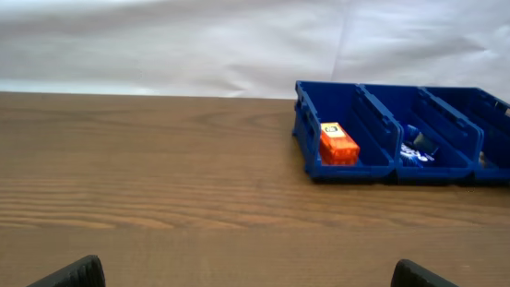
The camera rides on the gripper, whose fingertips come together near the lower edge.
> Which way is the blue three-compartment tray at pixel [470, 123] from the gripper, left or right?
Right.
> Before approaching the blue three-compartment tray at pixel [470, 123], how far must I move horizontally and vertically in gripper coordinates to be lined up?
26.3cm to the right; 4.1cm down.
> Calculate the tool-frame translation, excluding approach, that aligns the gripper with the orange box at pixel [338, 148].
10.3cm to the right; 7.2cm down.
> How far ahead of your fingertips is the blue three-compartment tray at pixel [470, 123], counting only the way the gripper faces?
29.7cm.
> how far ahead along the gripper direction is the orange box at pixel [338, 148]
28.1cm.
